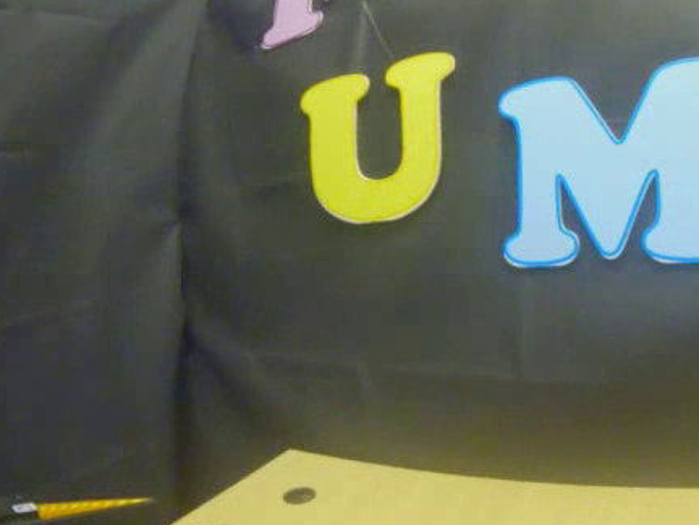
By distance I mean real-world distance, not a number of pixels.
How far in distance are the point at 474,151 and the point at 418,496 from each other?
58.2cm

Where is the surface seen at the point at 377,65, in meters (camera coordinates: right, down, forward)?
(0.016, -0.396, 0.893)

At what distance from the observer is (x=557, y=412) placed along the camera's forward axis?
2.203 feet

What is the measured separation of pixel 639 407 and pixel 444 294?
1.158ft

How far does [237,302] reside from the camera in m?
1.126

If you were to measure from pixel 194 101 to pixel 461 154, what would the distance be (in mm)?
831

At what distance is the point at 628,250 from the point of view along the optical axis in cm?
59.6

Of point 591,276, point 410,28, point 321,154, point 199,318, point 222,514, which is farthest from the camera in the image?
point 199,318

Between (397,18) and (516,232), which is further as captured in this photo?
(397,18)

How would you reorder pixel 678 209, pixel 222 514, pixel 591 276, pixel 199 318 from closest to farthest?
pixel 678 209
pixel 591 276
pixel 222 514
pixel 199 318

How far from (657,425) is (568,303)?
23.1cm

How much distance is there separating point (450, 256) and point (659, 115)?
0.384 meters

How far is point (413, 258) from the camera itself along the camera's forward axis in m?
0.833

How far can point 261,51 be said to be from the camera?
110.9cm

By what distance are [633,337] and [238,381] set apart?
856mm

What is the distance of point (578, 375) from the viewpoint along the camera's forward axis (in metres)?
0.649

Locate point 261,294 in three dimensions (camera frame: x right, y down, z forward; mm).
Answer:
(-187, 66, 1073)

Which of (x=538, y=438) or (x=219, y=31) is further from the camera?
(x=219, y=31)

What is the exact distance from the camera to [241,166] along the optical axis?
3.662ft

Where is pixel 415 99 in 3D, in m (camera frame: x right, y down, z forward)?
(0.086, -0.305, 0.837)

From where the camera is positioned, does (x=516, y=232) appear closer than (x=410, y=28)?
Yes

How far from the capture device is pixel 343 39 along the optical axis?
0.951m

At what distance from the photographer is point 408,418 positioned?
0.846 metres
